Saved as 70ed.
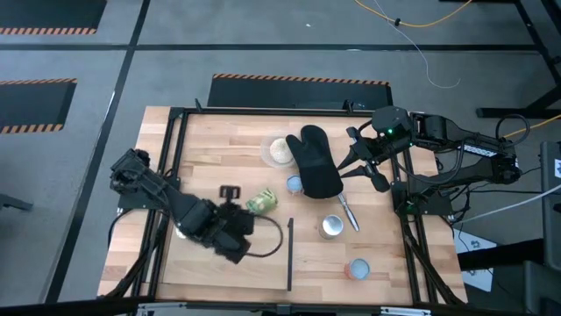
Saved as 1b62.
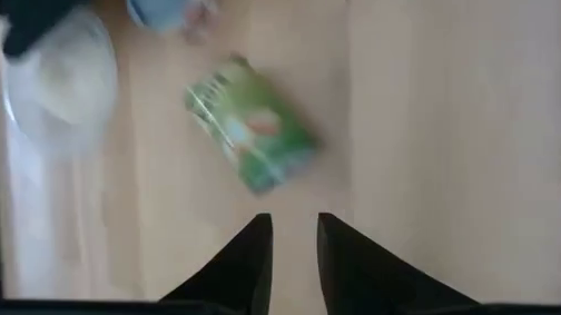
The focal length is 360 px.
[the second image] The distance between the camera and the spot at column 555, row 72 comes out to 232 mm.
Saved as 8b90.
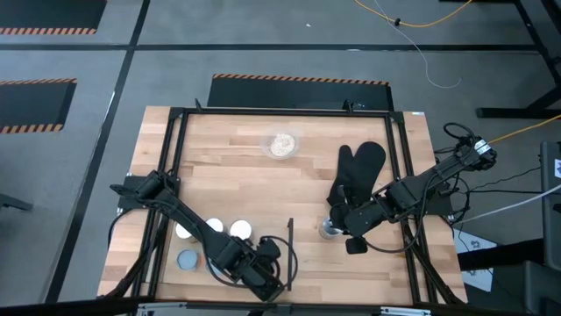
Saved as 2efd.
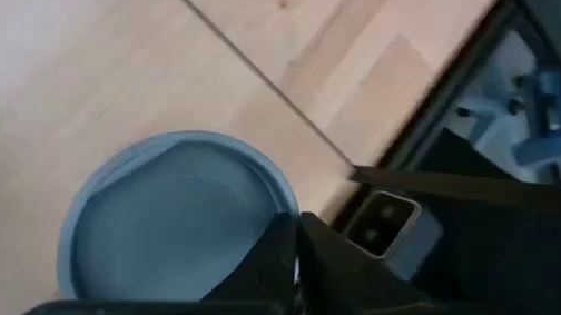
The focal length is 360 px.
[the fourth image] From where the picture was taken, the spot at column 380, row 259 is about 212 mm away.
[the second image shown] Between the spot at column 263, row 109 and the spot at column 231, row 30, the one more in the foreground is the spot at column 263, row 109.
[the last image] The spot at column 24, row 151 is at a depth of 150 mm.
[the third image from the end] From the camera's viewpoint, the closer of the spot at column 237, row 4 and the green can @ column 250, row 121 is the green can @ column 250, row 121.
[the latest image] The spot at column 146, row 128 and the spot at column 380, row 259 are 149 mm apart.
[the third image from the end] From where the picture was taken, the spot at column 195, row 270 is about 368 mm away.
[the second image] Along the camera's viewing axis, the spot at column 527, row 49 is 236 mm out.
